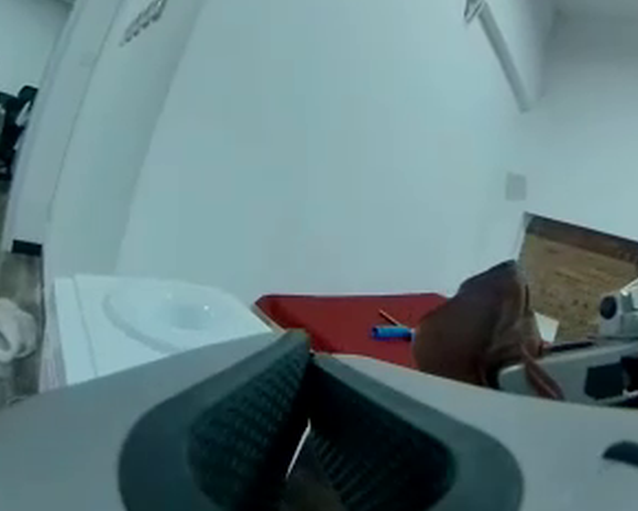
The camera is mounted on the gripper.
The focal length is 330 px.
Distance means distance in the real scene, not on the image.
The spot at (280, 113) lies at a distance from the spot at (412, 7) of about twenty-seven inches.
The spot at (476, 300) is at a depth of eight inches.
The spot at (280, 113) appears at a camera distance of twenty-nine inches.
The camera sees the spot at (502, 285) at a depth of seven inches.
